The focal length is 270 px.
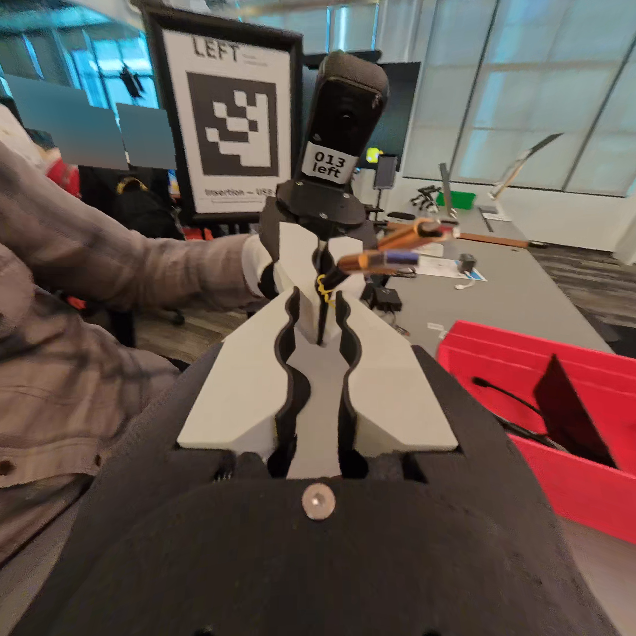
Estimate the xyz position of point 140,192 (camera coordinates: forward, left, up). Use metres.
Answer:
(1.300, 0.866, 0.612)

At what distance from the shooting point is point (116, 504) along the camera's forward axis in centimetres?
5.2

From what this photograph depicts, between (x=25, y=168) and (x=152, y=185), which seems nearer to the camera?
(x=25, y=168)

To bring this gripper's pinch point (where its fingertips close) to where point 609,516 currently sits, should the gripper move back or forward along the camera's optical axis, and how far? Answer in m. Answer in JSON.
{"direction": "forward", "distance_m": 0.108}

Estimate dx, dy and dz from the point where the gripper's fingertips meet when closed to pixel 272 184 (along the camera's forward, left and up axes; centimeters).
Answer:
(42.0, 9.7, 27.1)

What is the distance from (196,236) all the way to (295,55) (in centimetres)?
174.0

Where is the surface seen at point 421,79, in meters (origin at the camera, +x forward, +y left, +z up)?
(3.724, -1.440, 3.335)

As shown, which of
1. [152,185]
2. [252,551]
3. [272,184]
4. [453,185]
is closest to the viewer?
[252,551]

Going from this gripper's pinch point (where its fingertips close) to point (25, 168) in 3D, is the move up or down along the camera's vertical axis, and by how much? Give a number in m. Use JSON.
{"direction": "up", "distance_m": 0.139}

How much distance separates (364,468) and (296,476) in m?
0.08

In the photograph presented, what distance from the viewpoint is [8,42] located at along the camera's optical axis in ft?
13.25

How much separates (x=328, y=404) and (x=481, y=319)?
577mm

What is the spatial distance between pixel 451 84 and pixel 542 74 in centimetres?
101.9

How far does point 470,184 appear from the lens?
13.243ft

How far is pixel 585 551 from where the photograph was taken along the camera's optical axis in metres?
0.26

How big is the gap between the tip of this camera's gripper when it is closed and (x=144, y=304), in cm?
37.2

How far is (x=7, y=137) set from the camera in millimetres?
1554

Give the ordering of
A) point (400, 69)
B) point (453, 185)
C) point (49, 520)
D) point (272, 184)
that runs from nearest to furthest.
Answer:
point (49, 520)
point (272, 184)
point (400, 69)
point (453, 185)

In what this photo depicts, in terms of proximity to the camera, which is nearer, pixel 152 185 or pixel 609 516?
pixel 609 516

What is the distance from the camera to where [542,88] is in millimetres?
3351

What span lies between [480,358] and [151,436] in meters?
0.48

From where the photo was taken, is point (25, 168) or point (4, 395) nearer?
point (4, 395)

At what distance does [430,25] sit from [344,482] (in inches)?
207.86

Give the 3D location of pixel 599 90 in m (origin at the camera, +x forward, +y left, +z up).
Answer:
(3.180, -3.358, 2.706)

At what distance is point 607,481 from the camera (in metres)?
0.24

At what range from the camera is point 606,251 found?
3.85 m

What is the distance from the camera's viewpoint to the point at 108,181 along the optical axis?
4.036ft
